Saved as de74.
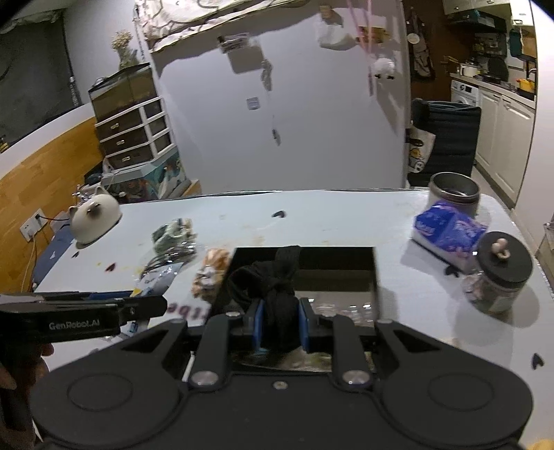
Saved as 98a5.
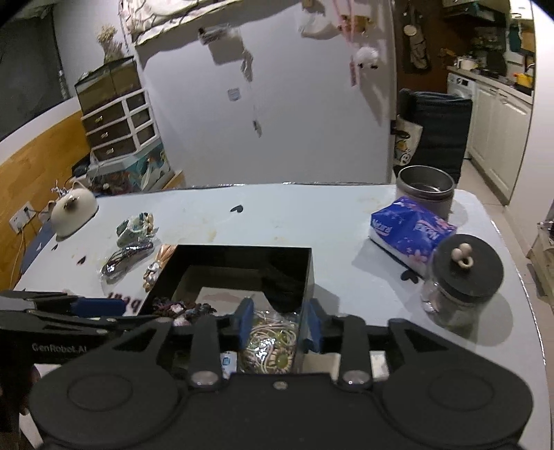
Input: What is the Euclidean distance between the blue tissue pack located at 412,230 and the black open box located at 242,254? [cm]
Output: 24.0 centimetres
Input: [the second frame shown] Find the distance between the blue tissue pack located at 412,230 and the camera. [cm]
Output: 33.1 centimetres
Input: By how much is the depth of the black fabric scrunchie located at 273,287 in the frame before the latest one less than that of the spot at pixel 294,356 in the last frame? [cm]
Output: 8.3 centimetres
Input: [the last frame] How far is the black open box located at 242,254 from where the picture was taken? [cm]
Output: 34.7 centimetres
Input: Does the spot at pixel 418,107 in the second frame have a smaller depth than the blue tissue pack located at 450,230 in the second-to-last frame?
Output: no
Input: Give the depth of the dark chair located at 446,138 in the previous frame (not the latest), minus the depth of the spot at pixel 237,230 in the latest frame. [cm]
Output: 49.6 centimetres
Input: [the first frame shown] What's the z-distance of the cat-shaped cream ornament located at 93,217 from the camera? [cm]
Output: 58.9 centimetres
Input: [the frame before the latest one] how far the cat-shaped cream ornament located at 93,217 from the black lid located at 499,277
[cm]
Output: 89.4 centimetres
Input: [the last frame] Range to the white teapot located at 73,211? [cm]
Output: 57.4 centimetres
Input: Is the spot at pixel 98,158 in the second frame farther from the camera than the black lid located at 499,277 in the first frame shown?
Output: yes
